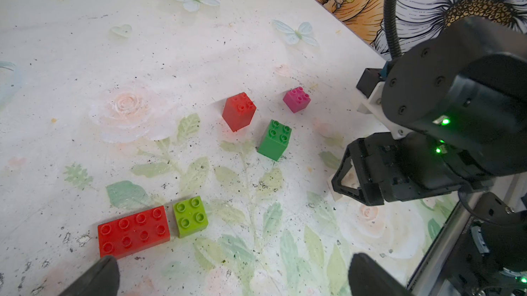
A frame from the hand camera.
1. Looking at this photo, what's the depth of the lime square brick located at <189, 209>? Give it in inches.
10.0 inches
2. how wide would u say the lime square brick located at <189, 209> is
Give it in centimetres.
3.0 centimetres
